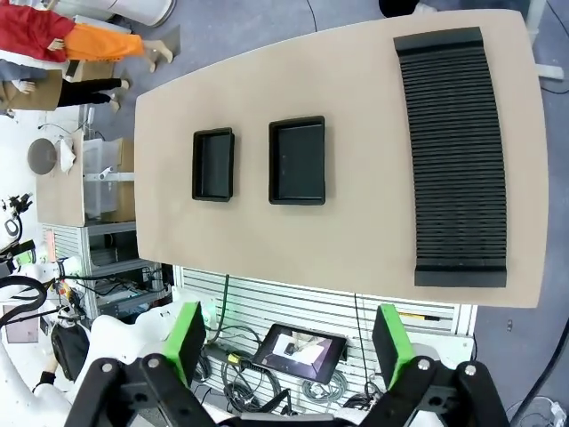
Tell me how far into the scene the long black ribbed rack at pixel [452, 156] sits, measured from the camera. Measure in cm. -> Roughly 52.4 centimeters.
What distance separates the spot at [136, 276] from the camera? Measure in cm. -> Looks like 223.0 centimeters.
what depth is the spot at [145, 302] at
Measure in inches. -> 82.9 inches, roughly.
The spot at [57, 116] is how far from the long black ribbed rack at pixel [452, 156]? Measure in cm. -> Around 375.0 centimeters.
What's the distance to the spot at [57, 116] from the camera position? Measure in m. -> Depth: 2.752 meters.
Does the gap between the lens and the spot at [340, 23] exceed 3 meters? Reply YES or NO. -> NO
